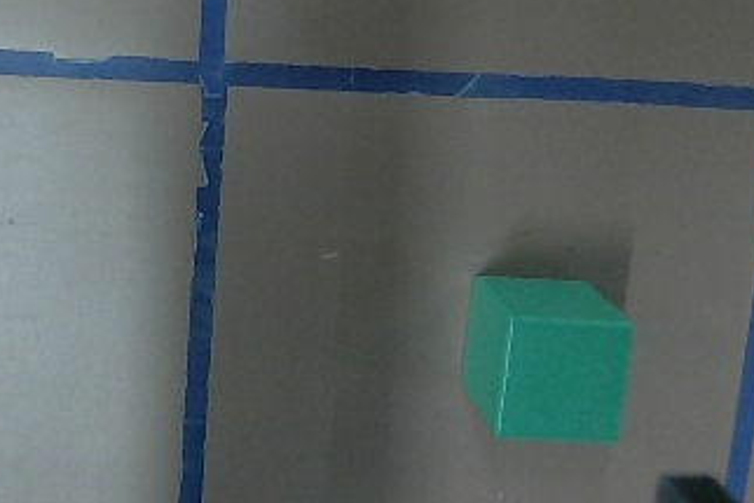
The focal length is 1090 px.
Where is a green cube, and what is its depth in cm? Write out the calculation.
Position in the image: (549, 345)
Edge pixels: (467, 355), (628, 364)
Size in pixels = sqrt((628 - 467)^2 + (364 - 355)^2) = 161 px
True size ≈ 6.4 cm
Distance = focal length * true size / size in pixels = 1090 * 6.4 / 161 = 43.3 cm
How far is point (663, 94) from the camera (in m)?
0.443
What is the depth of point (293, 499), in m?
0.467
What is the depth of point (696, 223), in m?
0.454
